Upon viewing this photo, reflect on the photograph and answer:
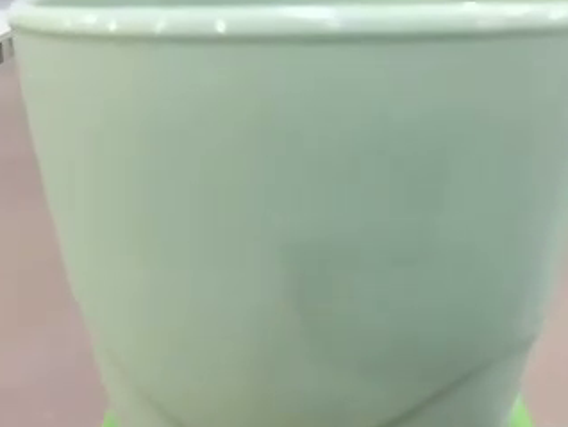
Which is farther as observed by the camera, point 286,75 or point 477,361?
point 477,361

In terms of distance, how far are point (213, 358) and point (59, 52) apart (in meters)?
0.034

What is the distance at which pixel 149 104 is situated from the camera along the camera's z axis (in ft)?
0.173

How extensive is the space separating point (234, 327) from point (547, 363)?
0.242m

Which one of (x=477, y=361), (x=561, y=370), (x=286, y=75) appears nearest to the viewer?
(x=286, y=75)

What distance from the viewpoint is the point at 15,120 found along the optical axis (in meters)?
0.589

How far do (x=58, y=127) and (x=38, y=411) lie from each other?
20.3 centimetres

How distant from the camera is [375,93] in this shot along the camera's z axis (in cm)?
5.0

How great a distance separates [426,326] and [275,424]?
0.020m

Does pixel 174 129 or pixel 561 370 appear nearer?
pixel 174 129

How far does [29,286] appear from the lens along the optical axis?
1.033 ft

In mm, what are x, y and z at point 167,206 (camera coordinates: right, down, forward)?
(-10, -1, 57)

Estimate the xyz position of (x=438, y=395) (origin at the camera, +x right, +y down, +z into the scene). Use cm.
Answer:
(1.8, 2.1, 7.1)

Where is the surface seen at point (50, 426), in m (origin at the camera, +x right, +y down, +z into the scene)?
(-0.087, 0.081, 0.225)

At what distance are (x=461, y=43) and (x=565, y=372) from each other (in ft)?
0.820

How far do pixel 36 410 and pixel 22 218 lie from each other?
0.617ft

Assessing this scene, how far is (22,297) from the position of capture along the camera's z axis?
0.306 meters

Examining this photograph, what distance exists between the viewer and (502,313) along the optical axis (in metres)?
0.069

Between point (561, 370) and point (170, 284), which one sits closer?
point (170, 284)

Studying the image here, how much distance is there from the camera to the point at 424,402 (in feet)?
0.232

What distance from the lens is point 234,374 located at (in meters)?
0.066

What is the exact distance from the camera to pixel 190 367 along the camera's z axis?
0.068 m

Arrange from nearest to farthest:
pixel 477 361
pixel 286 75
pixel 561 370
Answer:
pixel 286 75
pixel 477 361
pixel 561 370
